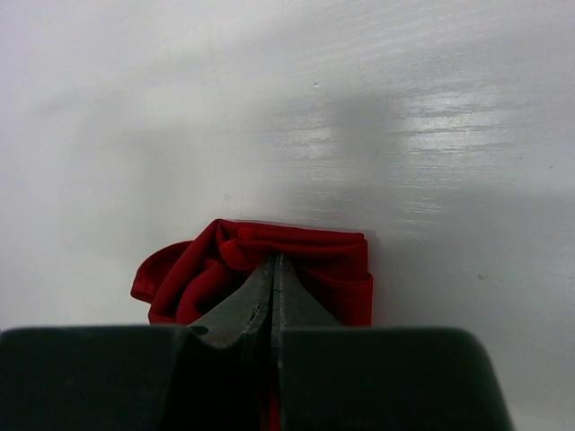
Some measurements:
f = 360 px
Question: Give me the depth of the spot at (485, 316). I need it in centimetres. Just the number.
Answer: 11.2

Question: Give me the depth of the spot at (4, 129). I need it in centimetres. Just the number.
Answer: 31.5

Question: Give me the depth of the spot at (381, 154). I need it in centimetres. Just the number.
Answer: 12.1

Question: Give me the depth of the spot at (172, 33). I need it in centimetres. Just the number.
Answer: 16.7

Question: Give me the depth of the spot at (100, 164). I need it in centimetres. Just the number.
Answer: 23.0

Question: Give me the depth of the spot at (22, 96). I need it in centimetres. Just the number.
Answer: 27.9

